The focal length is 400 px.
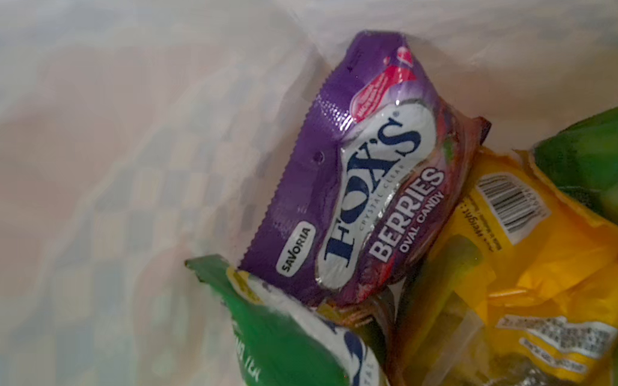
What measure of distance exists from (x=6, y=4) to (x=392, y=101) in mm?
123

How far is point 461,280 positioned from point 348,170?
73 millimetres

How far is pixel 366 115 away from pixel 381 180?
3.0cm

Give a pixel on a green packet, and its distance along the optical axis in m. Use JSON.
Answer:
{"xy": [285, 358], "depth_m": 0.092}

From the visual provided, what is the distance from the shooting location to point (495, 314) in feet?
0.543

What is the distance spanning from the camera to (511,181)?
202 millimetres

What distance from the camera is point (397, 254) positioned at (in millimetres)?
194

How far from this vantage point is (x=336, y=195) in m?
0.170

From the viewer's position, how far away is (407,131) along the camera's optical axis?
167mm

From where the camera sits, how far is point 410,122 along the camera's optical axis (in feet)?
0.542

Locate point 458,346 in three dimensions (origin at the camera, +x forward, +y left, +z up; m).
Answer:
(0.172, -0.066, -0.063)

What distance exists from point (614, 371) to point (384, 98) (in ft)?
0.417

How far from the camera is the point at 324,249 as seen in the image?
17.3 centimetres

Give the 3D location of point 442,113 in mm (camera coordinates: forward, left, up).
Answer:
(177, -60, 33)

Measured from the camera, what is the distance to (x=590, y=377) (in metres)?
0.147
